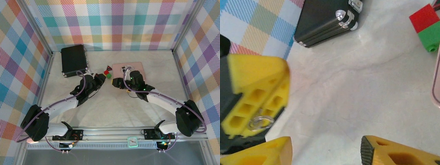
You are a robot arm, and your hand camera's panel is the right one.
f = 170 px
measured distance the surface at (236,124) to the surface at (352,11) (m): 0.34
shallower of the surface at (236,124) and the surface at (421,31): surface at (236,124)
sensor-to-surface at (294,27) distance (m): 0.73
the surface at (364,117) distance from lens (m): 0.30
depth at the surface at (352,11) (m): 0.37
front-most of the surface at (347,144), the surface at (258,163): surface at (258,163)
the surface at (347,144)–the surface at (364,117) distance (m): 0.06
